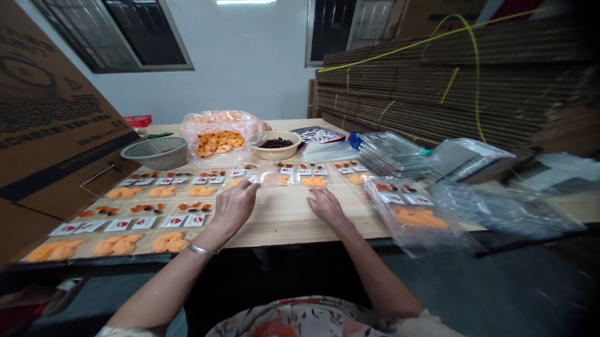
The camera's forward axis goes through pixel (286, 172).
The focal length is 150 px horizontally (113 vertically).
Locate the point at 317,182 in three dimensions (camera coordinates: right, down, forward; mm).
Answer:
(109, 47, 511)

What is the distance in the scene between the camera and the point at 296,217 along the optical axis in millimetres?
407

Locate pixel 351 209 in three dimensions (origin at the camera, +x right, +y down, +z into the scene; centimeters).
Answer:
(19.1, 14.5, 43.0)

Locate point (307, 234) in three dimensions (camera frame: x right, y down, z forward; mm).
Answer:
(52, 203, 363)

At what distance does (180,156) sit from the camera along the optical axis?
621mm

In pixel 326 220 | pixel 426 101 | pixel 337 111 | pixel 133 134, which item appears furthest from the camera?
pixel 337 111

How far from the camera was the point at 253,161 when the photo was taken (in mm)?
683

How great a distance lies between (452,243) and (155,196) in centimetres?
79.4

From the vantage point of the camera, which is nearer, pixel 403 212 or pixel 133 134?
pixel 403 212

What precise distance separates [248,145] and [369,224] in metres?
0.534

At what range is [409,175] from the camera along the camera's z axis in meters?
0.465

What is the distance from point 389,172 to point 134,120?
1.772 meters

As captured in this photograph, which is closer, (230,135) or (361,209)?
(361,209)

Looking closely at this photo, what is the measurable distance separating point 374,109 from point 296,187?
0.652 m

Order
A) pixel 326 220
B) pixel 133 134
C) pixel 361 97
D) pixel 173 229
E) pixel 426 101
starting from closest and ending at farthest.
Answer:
pixel 326 220, pixel 173 229, pixel 426 101, pixel 133 134, pixel 361 97

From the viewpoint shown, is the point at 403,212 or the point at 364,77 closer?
the point at 403,212

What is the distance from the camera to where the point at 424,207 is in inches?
13.65

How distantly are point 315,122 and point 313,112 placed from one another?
80.2cm

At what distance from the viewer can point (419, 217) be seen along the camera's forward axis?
316 millimetres

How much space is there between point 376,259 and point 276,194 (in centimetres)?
31.4

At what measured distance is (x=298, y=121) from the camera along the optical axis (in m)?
1.287

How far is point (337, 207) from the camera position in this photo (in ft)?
1.098

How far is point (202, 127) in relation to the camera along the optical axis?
0.641 meters
